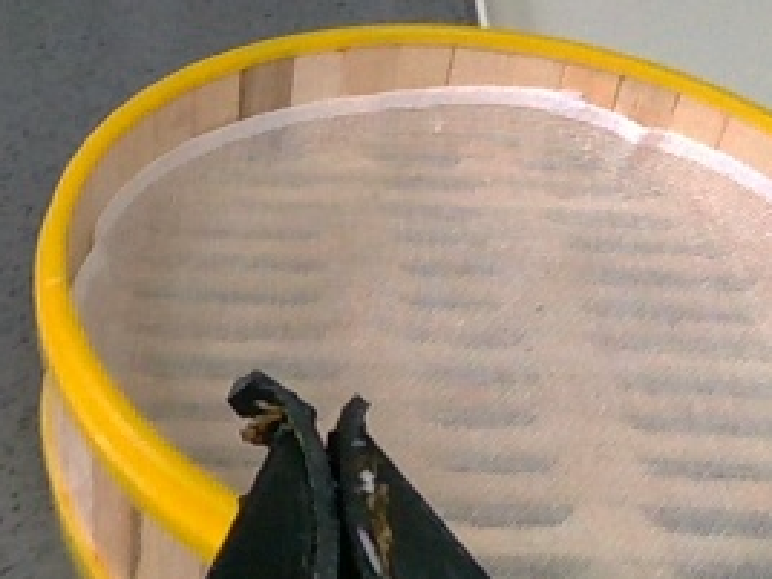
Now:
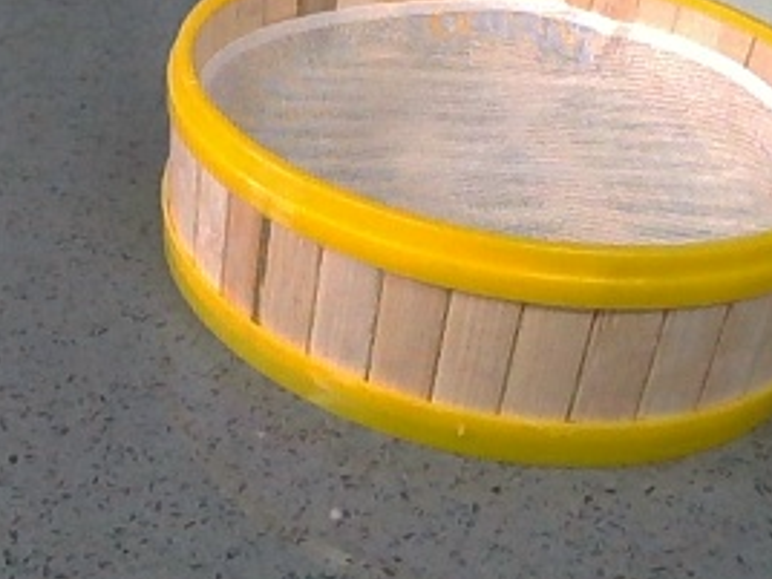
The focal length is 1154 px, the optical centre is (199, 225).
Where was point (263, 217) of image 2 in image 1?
[132, 504]
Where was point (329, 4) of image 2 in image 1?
[281, 101]
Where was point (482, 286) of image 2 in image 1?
out of view
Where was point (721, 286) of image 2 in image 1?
out of view
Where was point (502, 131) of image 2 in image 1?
[491, 287]
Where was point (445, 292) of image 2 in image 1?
out of view
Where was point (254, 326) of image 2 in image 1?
out of view
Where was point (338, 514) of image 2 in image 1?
out of view
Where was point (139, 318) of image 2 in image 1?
out of view
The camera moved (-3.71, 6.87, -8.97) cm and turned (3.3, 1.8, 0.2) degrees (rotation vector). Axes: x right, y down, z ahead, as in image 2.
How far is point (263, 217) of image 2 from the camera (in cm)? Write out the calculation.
In image 1: (132, 504)
Lens distortion: small
Without the rotation = (132, 504) rotated by (-3.3, -1.8, -0.2) degrees = (95, 576)
Disparity in y = 576 - 217 = 359 px
Pixels from centre = 576 - 225 = 351 px
Depth = (focal length * move down - pixels from centre * move ahead) / disparity = (1154 * 6.87 - 351 * (-8.97)) / 359 = (7927.98 - (-3148.47)) / 359 = 11076.45 / 359 = 30.9 cm
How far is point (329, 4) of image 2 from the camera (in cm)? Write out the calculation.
In image 1: (281, 101)
Lens distortion: small
Without the rotation = (281, 101) rotated by (-3.3, -1.8, -0.2) degrees = (244, 168)
Disparity in y = 168 - 4 = 164 px
Pixels from centre = 168 - 225 = -57 px
Depth = (focal length * move down - pixels from centre * move ahead) / disparity = (1154 * 6.87 - (-57) * (-8.97)) / 164 = (7927.98 - 511.29) / 164 = 7416.69 / 164 = 45.2 cm
